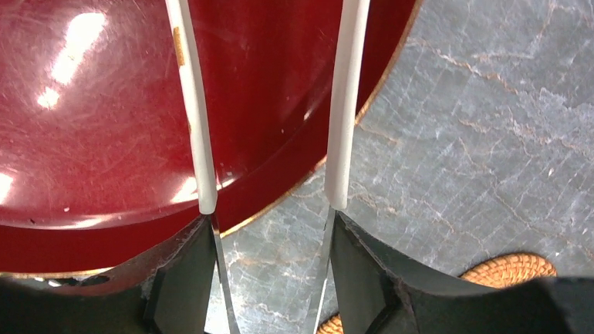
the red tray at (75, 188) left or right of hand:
Left.
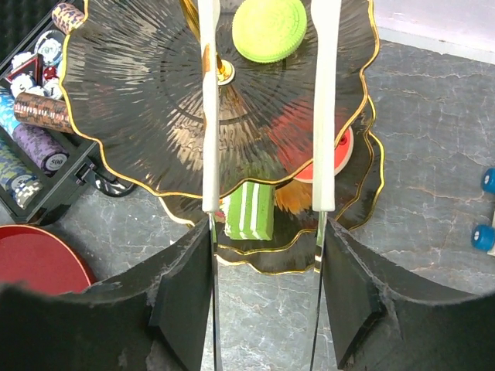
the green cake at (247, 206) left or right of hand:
Left.
